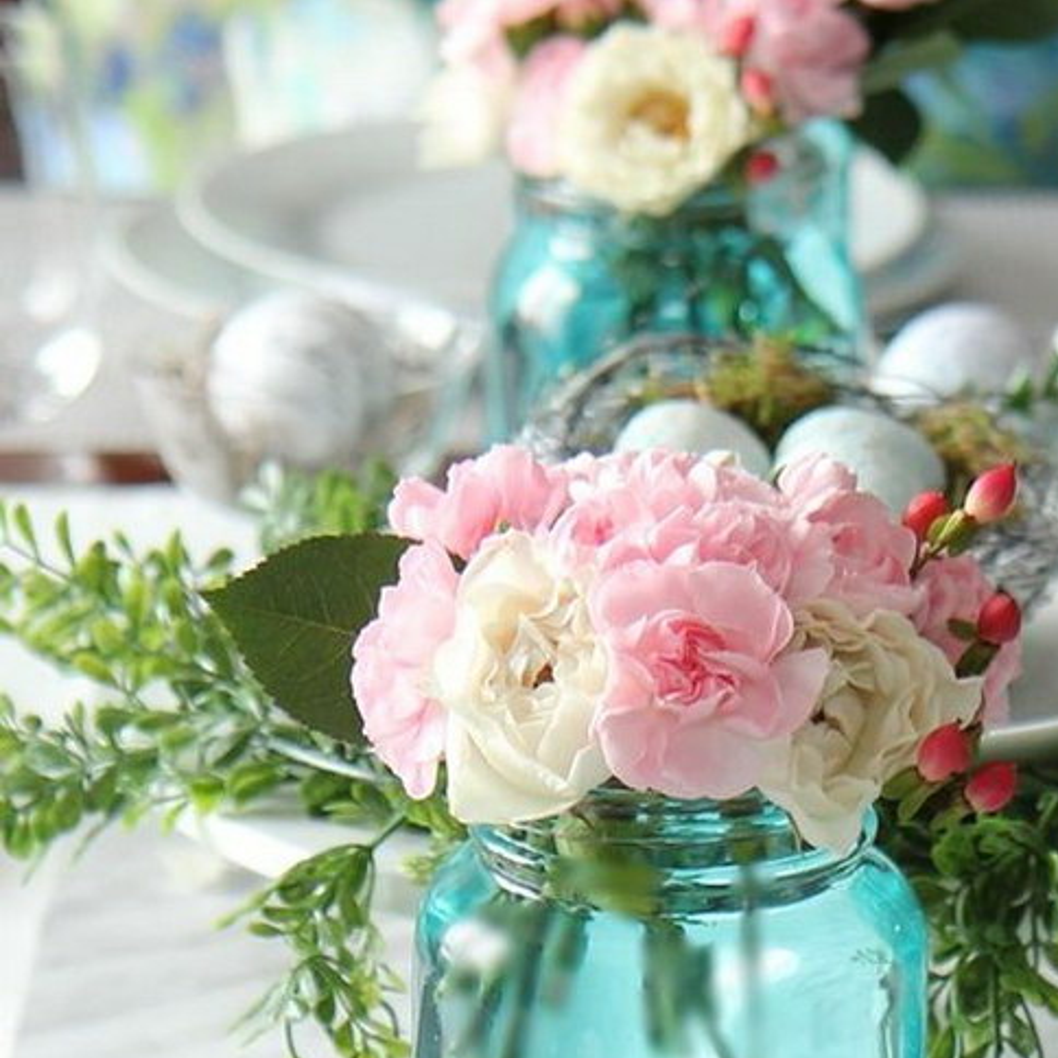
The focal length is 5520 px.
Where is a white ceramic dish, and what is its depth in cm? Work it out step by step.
Pixel: (425, 217)
Edges: (178, 210), (921, 217)
Size in pixels = sqrt((921 - 178)**2 + (217 - 210)**2) = 743 px
Actual size ~ 25.5 cm
Distance from the camera = focal length * actual size / size in pixels = 5520 * 25.5 / 743 = 189.4 cm
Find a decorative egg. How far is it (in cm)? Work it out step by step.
Pixel: (300, 379)
Edges: (206, 379), (394, 379)
Size in pixels = 394 - 206 = 188 px
Actual size ~ 5.4 cm
Distance from the camera = focal length * actual size / size in pixels = 5520 * 5.4 / 188 = 158.6 cm
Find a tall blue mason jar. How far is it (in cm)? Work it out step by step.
Pixel: (663, 1026)
Edges: (418, 1054), (923, 995)
Size in pixels = sqrt((923 - 418)**2 + (1054 - 995)**2) = 508 px
Actual size ~ 9.9 cm
Distance from the camera = focal length * actual size / size in pixels = 5520 * 9.9 / 508 = 107.6 cm
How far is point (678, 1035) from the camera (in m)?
1.042
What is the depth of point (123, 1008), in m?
1.380
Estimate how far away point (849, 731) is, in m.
0.996
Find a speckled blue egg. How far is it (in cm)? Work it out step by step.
Pixel: (866, 449)
Edges: (790, 427), (945, 477)
Size in pixels = sqrt((945 - 790)**2 + (477 - 427)**2) = 163 px
Actual size ~ 3.7 cm
Distance from the camera = focal length * actual size / size in pixels = 5520 * 3.7 / 163 = 125.3 cm
